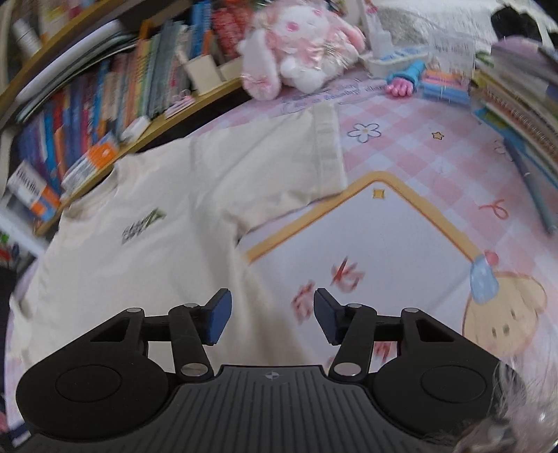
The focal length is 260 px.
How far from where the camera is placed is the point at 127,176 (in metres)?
0.399

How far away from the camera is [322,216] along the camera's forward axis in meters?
0.245

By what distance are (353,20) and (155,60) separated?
1.443 feet

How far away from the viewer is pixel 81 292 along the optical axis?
310mm

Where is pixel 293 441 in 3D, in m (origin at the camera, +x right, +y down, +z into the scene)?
(0.004, 0.038, 0.035)

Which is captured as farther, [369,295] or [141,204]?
[141,204]

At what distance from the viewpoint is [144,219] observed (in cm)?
33.7

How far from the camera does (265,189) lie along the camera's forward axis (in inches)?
11.44

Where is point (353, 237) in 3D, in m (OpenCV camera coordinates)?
(0.073, 0.005, 0.221)

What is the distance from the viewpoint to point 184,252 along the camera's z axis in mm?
278

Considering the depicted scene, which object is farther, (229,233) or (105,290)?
(105,290)

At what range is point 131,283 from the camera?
0.279m

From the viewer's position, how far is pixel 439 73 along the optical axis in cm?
29.8

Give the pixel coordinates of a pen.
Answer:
[537,188]

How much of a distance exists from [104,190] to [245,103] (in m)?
0.315

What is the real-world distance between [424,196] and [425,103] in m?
0.184

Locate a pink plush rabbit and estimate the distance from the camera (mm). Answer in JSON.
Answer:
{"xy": [296, 45], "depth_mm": 337}

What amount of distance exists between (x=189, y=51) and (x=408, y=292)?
0.545 meters

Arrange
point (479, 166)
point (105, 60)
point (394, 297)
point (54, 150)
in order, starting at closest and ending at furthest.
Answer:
point (394, 297), point (479, 166), point (105, 60), point (54, 150)
